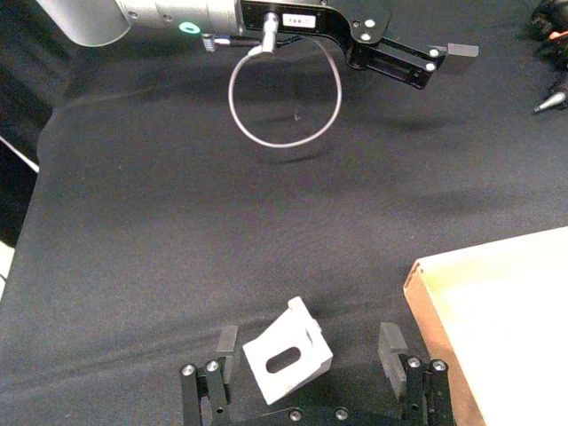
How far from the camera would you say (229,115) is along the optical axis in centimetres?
32.8

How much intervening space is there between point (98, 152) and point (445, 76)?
0.336 m

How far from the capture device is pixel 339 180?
27.7 cm

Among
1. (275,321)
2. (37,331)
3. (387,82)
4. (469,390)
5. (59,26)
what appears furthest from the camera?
(387,82)

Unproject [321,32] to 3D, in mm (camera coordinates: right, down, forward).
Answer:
(25, -117, 225)

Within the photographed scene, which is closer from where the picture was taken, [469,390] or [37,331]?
[469,390]

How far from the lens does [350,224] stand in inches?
9.99

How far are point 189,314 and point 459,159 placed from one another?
23.8 cm

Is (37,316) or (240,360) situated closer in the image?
(240,360)

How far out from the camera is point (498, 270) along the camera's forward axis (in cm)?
21.5

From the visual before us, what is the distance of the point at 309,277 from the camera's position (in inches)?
9.18

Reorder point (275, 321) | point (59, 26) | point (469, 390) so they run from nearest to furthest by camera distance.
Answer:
1. point (469, 390)
2. point (275, 321)
3. point (59, 26)

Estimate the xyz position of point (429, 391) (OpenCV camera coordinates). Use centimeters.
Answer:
(5.4, 6.5, 12.6)

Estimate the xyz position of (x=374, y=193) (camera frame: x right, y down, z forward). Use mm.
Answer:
(70, -16, 268)

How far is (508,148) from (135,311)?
1.021 feet

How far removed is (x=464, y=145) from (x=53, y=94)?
0.981 meters

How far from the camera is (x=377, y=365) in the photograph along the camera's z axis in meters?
0.200

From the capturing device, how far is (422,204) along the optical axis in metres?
0.260

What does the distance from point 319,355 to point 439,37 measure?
0.369 meters

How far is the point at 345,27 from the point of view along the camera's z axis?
0.691 ft

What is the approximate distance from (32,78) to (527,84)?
1004 mm

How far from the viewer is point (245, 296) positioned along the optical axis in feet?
0.748
